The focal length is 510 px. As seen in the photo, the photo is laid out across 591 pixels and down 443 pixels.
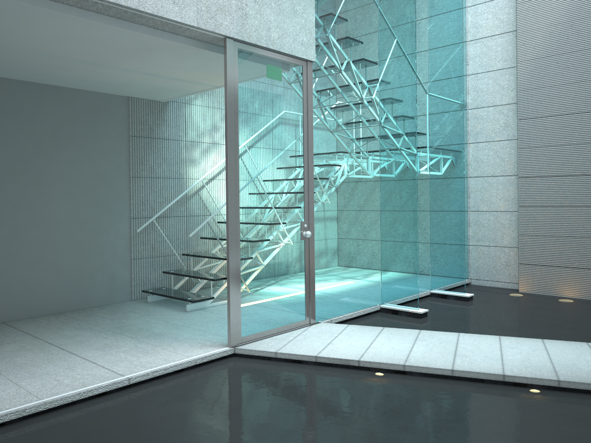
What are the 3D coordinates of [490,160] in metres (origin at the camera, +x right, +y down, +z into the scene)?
(2.25, -0.50, 5.90)

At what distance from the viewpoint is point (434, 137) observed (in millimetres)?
5342

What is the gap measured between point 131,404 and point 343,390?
1.11 metres

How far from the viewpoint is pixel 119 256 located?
16.2ft

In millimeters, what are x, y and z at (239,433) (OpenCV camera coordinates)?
(-249, 1017, 2264)

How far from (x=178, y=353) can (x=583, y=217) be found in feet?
13.6

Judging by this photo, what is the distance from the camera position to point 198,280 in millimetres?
5596

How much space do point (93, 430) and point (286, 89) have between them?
8.30 feet

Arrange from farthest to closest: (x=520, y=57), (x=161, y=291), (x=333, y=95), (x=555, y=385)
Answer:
(x=520, y=57) > (x=161, y=291) > (x=333, y=95) > (x=555, y=385)

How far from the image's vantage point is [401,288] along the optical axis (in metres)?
4.55

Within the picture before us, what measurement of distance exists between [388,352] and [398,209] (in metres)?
1.63

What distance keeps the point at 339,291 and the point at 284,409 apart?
1.80 metres

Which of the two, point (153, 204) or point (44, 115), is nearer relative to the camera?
point (44, 115)

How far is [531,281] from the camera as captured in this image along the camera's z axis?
214 inches

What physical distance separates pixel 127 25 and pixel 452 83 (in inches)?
133

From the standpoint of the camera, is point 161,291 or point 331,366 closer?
point 331,366

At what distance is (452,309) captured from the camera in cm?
473

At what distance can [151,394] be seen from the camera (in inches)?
107

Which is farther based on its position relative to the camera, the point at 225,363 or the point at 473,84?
the point at 473,84

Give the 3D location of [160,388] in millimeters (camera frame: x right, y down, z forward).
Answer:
(-743, 1019, 2819)

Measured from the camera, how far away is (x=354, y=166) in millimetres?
4398

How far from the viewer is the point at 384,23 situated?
183 inches

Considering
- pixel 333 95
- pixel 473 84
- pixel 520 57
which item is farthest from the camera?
pixel 473 84
